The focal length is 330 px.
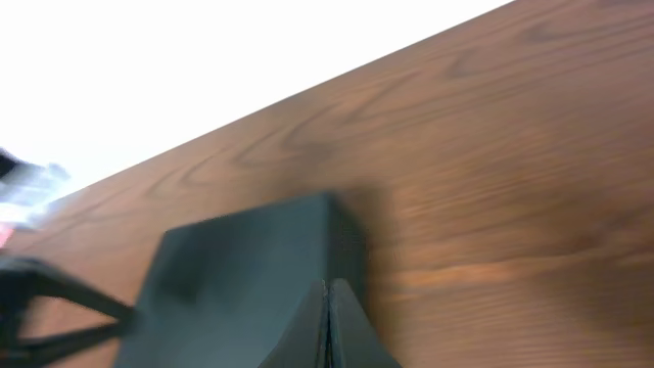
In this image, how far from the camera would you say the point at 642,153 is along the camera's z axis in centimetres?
26.2

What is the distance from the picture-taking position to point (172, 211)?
0.535 meters

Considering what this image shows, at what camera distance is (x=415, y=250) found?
0.307m

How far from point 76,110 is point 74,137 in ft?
0.257

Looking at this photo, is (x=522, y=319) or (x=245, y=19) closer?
(x=522, y=319)

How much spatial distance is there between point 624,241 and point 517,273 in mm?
74

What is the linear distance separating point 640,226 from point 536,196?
0.067m

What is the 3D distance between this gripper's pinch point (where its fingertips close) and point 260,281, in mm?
180

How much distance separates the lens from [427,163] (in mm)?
353

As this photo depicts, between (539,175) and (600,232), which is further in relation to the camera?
(539,175)

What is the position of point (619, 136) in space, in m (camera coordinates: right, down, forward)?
(0.249, -0.039, 0.276)

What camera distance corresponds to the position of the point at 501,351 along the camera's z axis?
9.29 inches

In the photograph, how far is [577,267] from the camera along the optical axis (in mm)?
241

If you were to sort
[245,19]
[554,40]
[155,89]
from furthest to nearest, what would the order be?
[155,89] → [245,19] → [554,40]

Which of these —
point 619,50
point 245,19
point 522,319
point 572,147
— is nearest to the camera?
point 522,319

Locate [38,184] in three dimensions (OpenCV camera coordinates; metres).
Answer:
(-0.166, 0.001, 0.190)

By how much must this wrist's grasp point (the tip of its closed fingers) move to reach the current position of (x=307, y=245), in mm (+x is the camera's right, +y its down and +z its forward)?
(-13, 15, 166)

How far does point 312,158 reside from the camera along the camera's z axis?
443 millimetres

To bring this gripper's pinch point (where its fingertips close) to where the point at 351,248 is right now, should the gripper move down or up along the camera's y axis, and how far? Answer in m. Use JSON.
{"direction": "down", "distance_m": 0.025}

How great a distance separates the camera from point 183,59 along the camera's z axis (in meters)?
0.530

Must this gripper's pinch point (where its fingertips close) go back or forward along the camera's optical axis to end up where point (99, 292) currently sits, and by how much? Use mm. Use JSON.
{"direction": "forward", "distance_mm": 123}

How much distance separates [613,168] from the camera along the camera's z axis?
26.6cm

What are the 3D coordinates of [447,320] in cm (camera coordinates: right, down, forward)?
(9.8, 11.0, 26.3)

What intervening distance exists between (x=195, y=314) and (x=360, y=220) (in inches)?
7.08

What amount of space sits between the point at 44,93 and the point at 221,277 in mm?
578

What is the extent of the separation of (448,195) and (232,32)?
1.274ft

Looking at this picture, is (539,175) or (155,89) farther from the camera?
(155,89)
